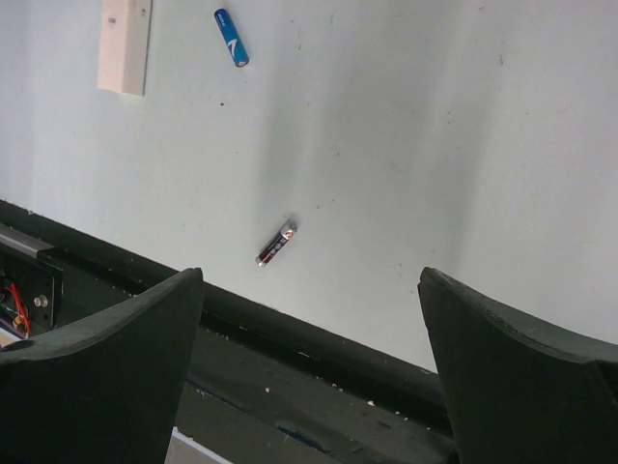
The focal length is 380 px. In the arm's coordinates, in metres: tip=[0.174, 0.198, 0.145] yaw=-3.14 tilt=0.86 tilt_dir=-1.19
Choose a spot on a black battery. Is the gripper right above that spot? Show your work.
Black battery: pixel (288, 231)
Spot straight below the gripper: (385, 239)
Gap right in the picture ≈ -0.074 m
Gap up in the picture ≈ 0.004 m
Picture right, in the arm's axes = (cos(yaw), sin(yaw)) = (cos(-3.14), sin(-3.14)) = (-1.000, -0.002)
Picture up, in the arm's axes = (-sin(yaw), cos(yaw)) = (0.002, -1.000)
Move = gap right · picture right + gap up · picture up = -0.074 · (-1.000, -0.002) + 0.004 · (0.002, -1.000) = (0.074, -0.004) m
Goal = tip + move = (0.174, 0.198) + (0.074, -0.004) = (0.248, 0.194) m
Distance to move = √(0.074² + (-0.004)²) = 0.074 m
Lined up (within 0.02 m)? 0.074 ≥ 0.02, so no
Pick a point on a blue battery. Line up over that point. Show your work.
Blue battery: pixel (222, 16)
Spot straight below the gripper: (385, 239)
Gap right in the picture ≈ -0.121 m
Gap up in the picture ≈ 0.164 m
Picture right, in the arm's axes = (cos(yaw), sin(yaw)) = (cos(-3.14), sin(-3.14)) = (-1.000, -0.002)
Picture up, in the arm's axes = (-sin(yaw), cos(yaw)) = (0.002, -1.000)
Move = gap right · picture right + gap up · picture up = -0.121 · (-1.000, -0.002) + 0.164 · (0.002, -1.000) = (0.121, -0.164) m
Goal = tip + move = (0.174, 0.198) + (0.121, -0.164) = (0.295, 0.034) m
Distance to move = √(0.121² + (-0.164)²) = 0.204 m
Lined up before moving (within 0.02 m)? 0.204 ≥ 0.02, so no
